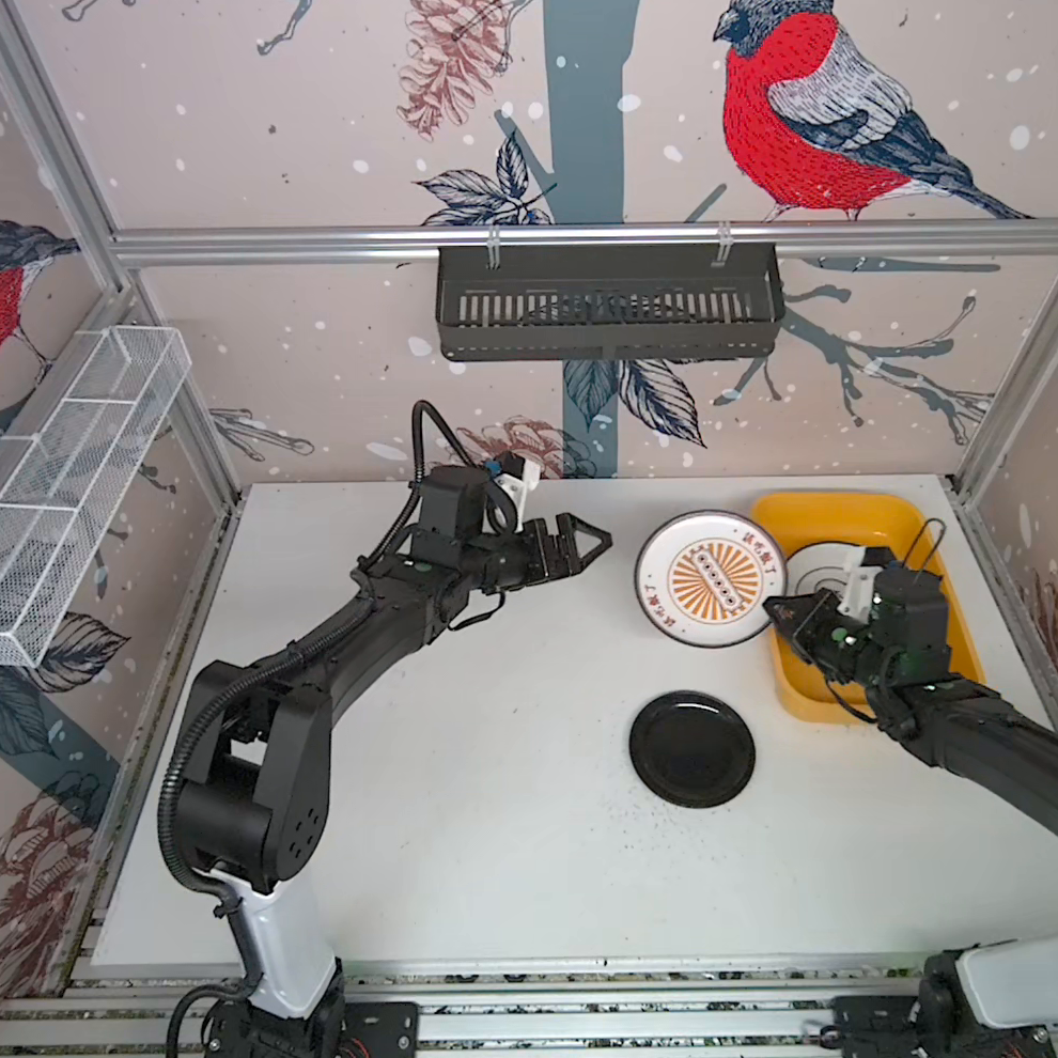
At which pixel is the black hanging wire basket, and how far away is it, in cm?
(508, 304), 107.8 cm
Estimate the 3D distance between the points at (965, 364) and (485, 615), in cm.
78.8
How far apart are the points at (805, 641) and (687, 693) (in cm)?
22.8
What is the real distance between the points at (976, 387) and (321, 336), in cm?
94.0
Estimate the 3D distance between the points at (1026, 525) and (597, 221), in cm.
73.8
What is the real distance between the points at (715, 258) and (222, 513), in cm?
85.6
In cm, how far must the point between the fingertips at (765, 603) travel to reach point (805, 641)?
10.5
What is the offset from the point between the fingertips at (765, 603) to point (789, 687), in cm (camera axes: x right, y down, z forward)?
3.2, 10.1, 1.5
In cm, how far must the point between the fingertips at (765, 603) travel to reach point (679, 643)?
11.2
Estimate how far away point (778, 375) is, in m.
1.12
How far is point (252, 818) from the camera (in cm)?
49.6
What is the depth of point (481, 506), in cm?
74.5
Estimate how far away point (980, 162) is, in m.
0.90
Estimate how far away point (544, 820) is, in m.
0.89
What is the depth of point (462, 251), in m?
0.92
